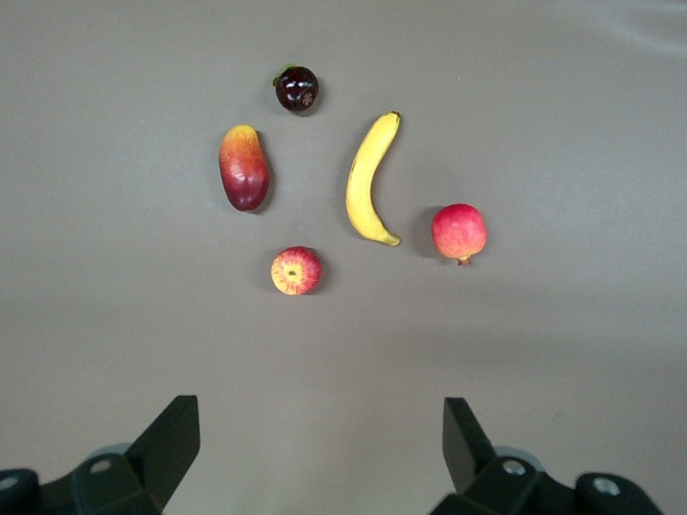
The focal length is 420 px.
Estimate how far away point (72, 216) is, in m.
0.65
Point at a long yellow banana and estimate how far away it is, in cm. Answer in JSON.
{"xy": [363, 217], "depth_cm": 59.9}
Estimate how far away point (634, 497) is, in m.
0.09
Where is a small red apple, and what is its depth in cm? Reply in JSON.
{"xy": [296, 267], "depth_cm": 58.1}
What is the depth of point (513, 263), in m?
0.63
